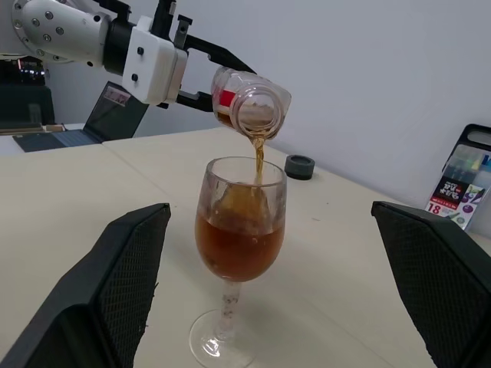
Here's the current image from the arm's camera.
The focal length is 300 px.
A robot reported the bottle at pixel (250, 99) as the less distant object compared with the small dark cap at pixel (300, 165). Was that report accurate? Yes.
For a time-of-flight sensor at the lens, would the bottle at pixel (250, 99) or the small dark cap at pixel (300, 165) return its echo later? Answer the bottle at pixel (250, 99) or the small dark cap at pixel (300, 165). The small dark cap.
